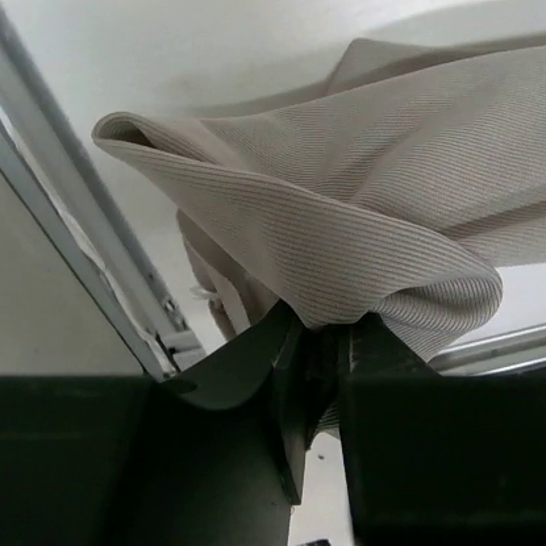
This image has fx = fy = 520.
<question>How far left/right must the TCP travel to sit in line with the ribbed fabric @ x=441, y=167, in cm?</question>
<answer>3.5 cm right.</answer>
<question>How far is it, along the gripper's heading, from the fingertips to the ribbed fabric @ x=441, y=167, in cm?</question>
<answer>3.9 cm.</answer>
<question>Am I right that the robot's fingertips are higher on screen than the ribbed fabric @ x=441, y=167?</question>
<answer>No.</answer>
